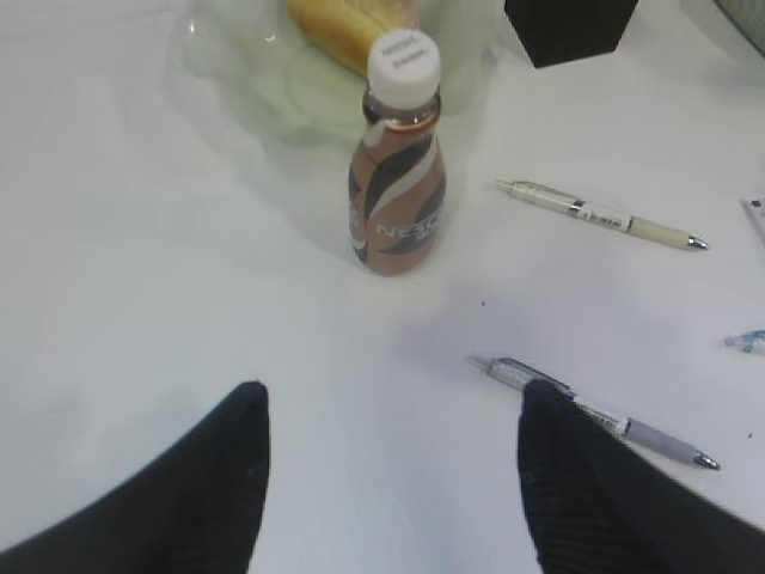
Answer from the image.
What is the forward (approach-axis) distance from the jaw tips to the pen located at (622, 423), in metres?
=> 0.188m.
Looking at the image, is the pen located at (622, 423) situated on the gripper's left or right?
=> Right.
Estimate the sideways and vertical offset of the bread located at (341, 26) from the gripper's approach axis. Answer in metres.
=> Left: 0.035m / up: 0.082m.
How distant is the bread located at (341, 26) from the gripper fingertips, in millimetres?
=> 366mm.
